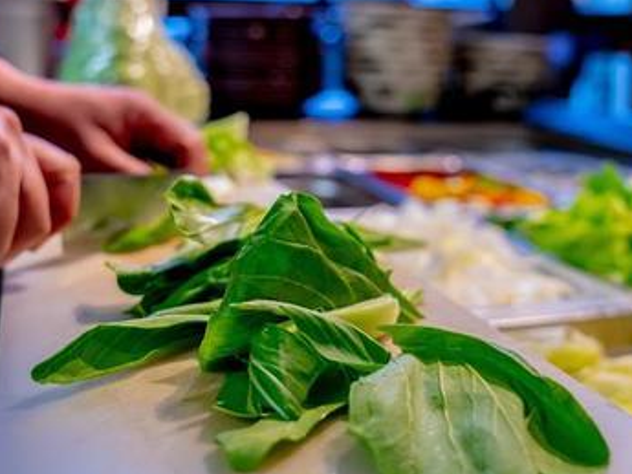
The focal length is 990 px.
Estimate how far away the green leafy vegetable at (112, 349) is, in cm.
71.0
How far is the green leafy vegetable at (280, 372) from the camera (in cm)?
61.9
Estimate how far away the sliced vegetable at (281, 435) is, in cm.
58.0
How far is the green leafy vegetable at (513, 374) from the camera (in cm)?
59.2
